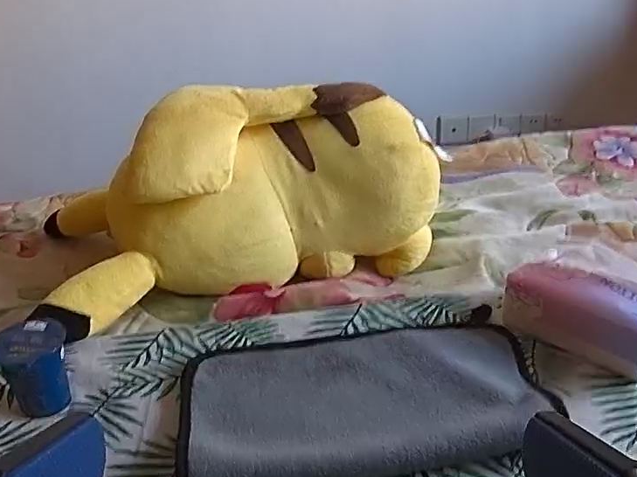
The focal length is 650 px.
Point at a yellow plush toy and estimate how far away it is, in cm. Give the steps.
Position in the image: (278, 213)
Endpoints: (209, 85), (248, 288)
Span in pixels = sqrt((248 - 209)**2 + (288 - 85)**2) = 207 px
True span ~ 22.5 cm
Depth = focal length * true span / span in pixels = 650 * 22.5 / 207 = 70.7 cm
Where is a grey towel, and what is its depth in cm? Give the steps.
Position in the image: (356, 405)
Endpoints: (178, 430), (545, 389)
Span in pixels = sqrt((545 - 178)**2 + (430 - 389)**2) = 369 px
True span ~ 28.3 cm
Depth = focal length * true span / span in pixels = 650 * 28.3 / 369 = 49.9 cm
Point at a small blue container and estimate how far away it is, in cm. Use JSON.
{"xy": [38, 366], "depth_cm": 47.7}
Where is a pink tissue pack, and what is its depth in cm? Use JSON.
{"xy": [592, 318], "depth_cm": 52.8}
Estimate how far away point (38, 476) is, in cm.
10.6
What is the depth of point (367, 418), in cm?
48.2
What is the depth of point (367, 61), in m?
1.65
